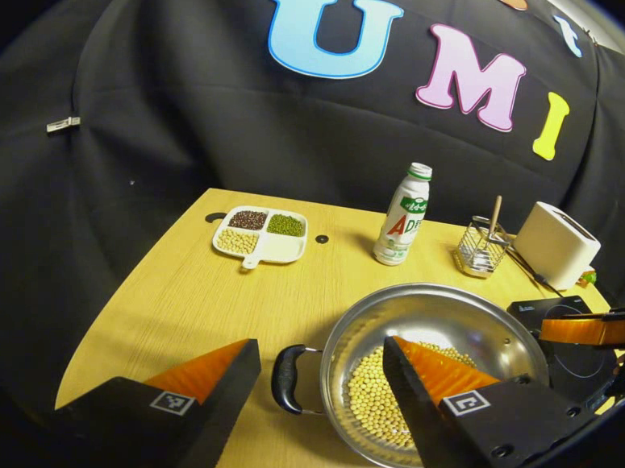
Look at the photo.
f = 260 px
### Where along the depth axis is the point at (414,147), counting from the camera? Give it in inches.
24.8 in.

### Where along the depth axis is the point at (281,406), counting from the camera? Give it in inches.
6.1 in.

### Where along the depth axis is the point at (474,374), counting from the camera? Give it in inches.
3.4 in.

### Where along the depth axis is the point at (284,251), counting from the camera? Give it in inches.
16.8 in.

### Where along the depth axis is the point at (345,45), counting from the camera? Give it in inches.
17.7 in.

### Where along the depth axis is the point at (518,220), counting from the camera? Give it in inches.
29.1 in.

